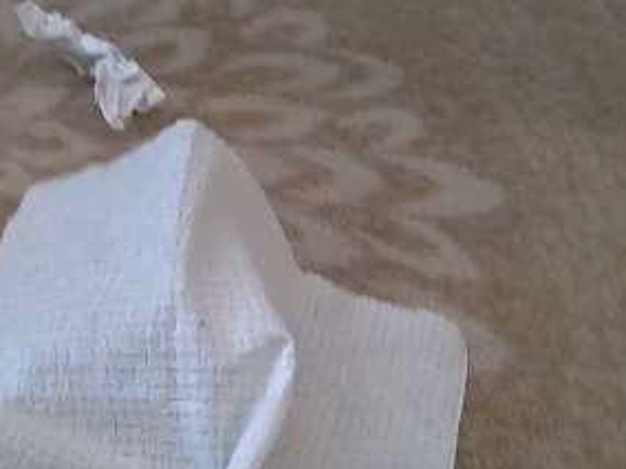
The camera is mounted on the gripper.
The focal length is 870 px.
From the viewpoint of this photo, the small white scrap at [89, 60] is 38 cm away.
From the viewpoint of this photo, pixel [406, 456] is 24 cm away.
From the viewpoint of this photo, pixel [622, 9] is 58 cm away.
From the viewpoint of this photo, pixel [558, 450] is 27 cm away.
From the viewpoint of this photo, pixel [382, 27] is 49 cm away.
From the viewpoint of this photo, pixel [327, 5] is 50 cm away.
